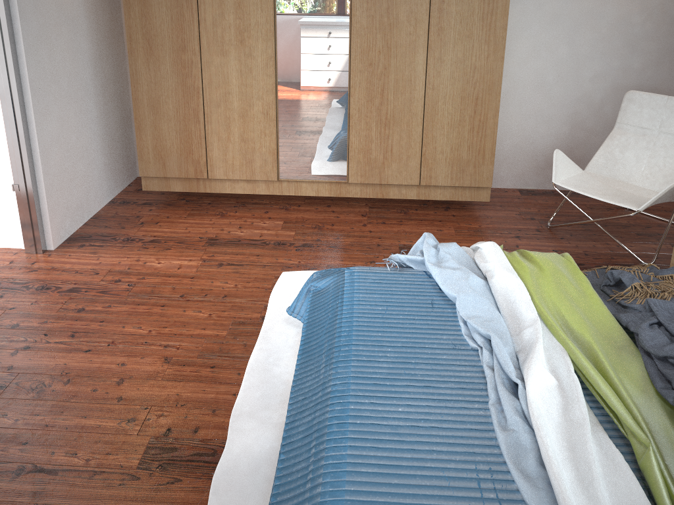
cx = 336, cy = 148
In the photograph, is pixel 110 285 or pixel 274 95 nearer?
pixel 110 285

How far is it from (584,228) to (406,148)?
1192 mm

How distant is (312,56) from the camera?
3347 mm

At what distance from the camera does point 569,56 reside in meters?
3.83

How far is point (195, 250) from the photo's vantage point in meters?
3.15

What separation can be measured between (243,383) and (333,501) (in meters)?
0.86

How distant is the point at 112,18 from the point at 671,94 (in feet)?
12.3

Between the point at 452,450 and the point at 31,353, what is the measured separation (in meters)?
1.73

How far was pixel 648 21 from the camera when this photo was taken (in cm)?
374

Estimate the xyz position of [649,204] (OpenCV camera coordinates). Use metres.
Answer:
(1.59, 0.28, 2.92)

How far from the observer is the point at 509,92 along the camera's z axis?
3925mm

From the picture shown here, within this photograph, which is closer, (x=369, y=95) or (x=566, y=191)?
(x=369, y=95)

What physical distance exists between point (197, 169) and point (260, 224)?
0.53 meters

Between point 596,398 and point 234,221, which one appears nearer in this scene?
point 596,398

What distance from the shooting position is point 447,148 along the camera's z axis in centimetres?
345

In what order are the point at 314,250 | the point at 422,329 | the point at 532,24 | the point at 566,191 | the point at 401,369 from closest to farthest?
the point at 401,369
the point at 422,329
the point at 314,250
the point at 532,24
the point at 566,191

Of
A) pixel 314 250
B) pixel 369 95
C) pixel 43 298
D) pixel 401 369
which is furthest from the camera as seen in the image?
pixel 369 95

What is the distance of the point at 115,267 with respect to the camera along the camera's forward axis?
297 cm

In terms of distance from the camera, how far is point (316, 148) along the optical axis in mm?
3512

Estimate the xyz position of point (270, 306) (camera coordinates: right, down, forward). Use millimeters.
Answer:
(-306, 723, 2629)

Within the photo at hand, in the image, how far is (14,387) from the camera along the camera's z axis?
2.11 metres

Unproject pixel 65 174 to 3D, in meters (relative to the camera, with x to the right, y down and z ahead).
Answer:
(-1.53, 0.15, 3.24)

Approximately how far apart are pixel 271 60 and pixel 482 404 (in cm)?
227
